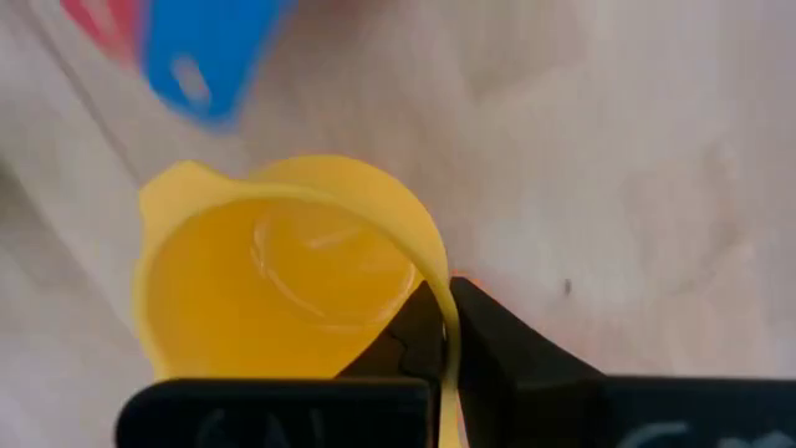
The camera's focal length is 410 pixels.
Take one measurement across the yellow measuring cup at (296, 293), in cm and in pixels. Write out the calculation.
Actual span ~ 7.3 cm
Endpoints: (135, 281), (454, 306)
Span in the image = sqrt((454 - 135)**2 + (306 - 281)**2) = 320 px
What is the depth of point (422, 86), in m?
0.16
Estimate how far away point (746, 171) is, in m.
0.17
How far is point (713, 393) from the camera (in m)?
0.04
